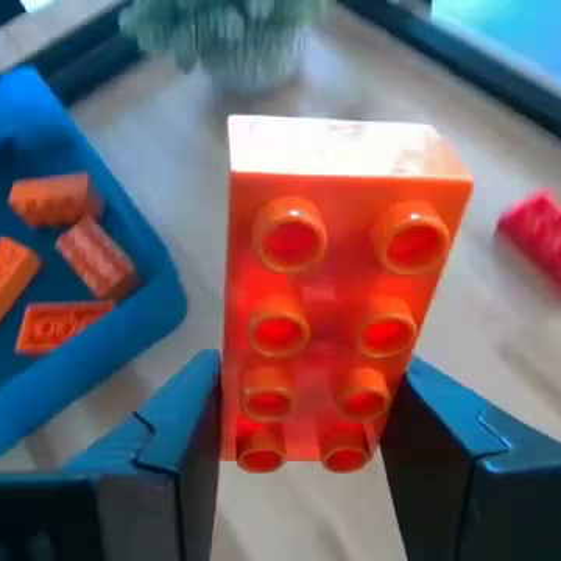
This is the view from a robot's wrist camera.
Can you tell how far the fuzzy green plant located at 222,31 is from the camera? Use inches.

About 13in.

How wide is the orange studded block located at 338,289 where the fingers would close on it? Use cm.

Approximately 3cm.

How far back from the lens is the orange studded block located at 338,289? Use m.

It's roughly 0.08m from the lens.

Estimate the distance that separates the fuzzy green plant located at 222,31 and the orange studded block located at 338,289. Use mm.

Close to 309mm.

